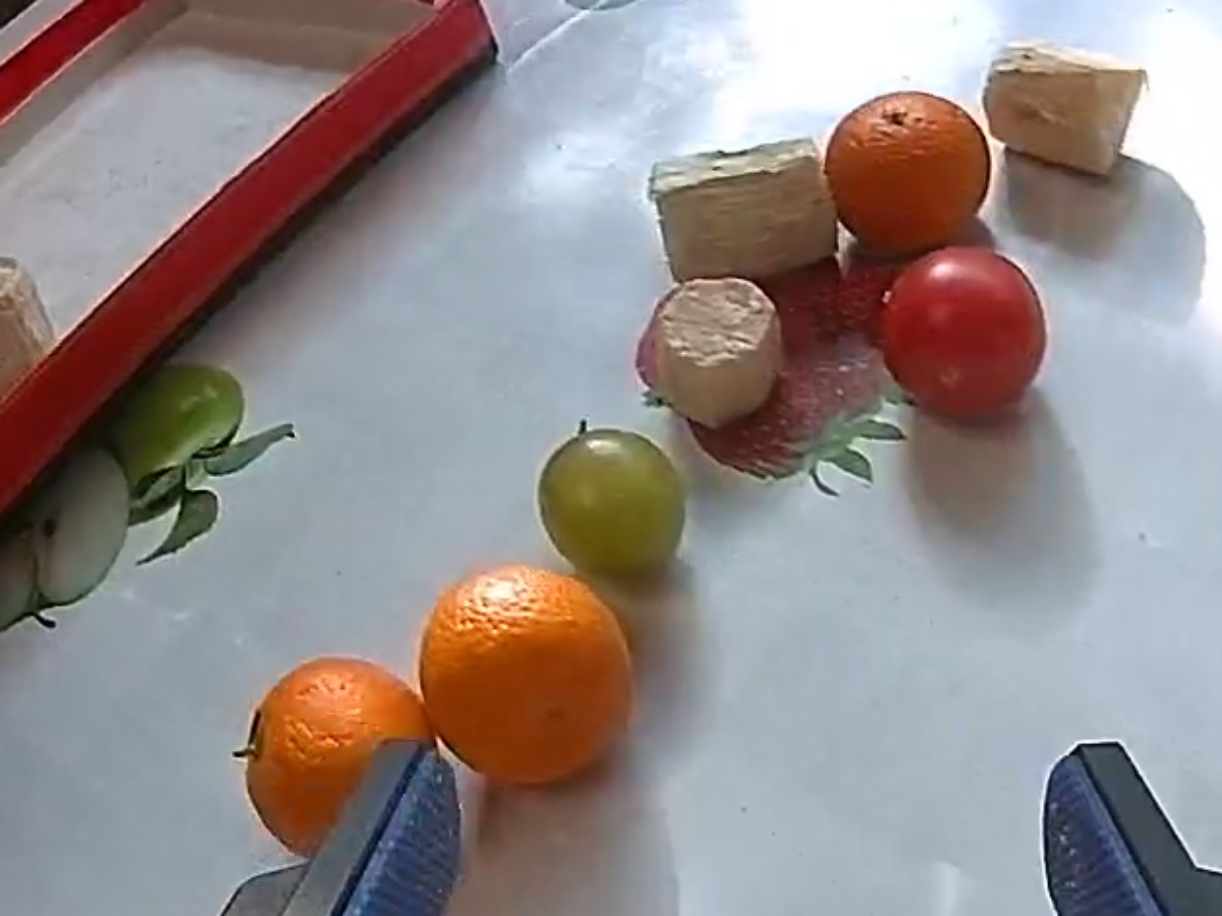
1. In a mirrored, selfie-style preview of this shot, which way from the green tomato @ (611,488) is the beige chunk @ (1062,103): left or right?
left
2. In the camera view, does sliding the beige chunk away from the green tomato @ (611,488) mean moving it right or left?
right
